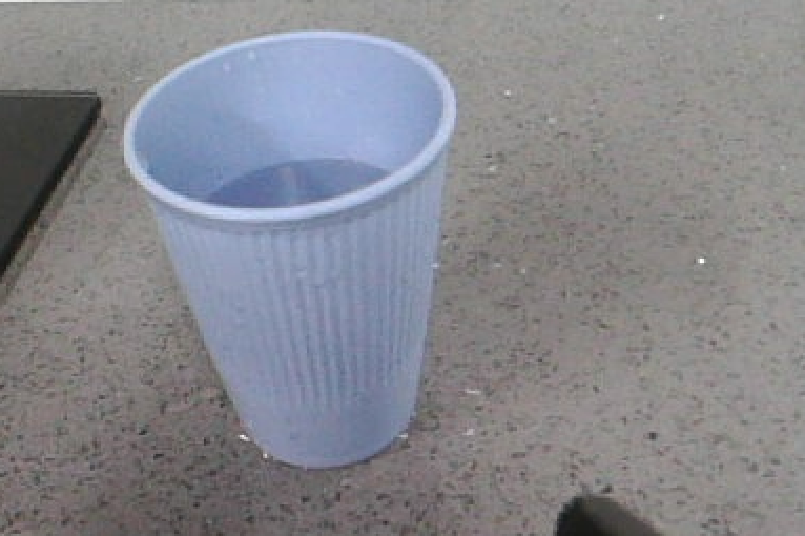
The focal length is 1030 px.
will need to grip the light blue ribbed cup, how wide is it
7.1 cm
Say the depth of the light blue ribbed cup.
28.1 cm
Along whichever side is longest, how long is the light blue ribbed cup?
11.5 cm
